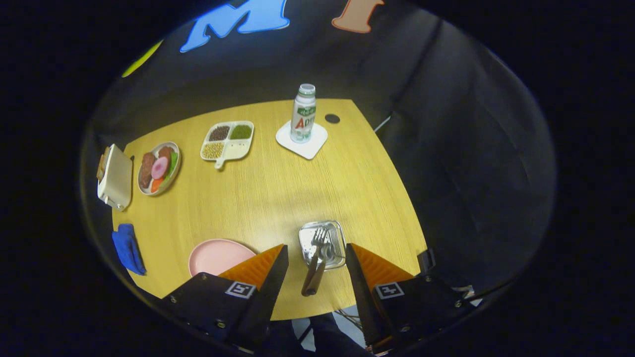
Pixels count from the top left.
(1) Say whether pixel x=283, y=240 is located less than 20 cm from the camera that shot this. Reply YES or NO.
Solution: NO.
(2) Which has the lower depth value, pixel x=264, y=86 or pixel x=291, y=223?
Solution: Pixel x=291, y=223.
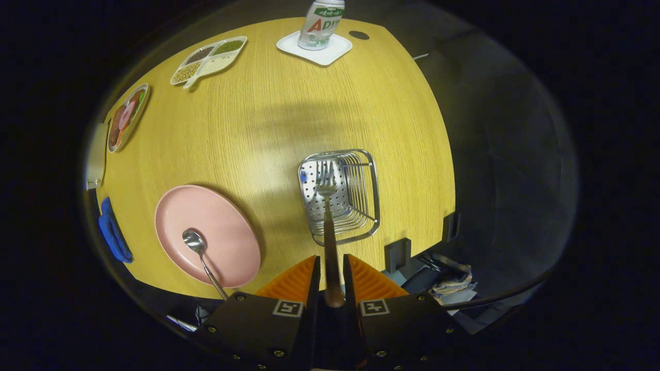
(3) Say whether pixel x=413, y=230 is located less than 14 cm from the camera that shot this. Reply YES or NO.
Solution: NO.
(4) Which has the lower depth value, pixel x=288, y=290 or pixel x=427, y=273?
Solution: Pixel x=288, y=290.
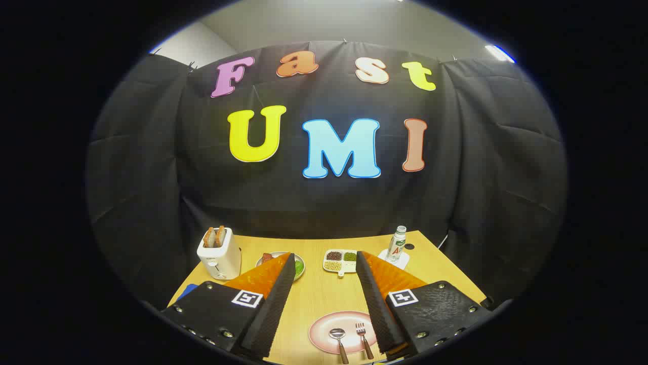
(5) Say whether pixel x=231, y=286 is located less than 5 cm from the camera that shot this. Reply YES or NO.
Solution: NO.
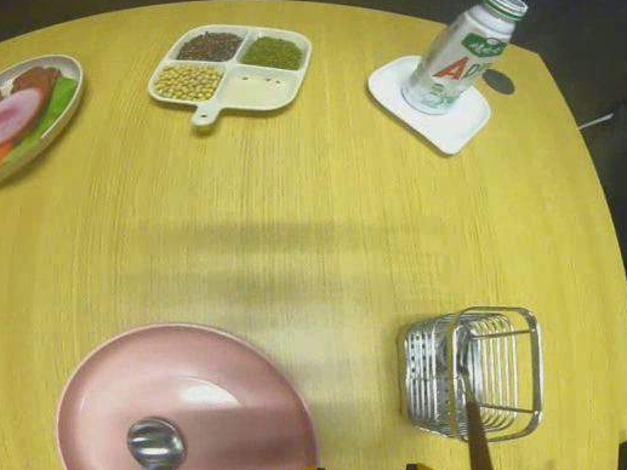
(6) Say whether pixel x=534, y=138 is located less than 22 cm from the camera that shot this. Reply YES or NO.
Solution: NO.
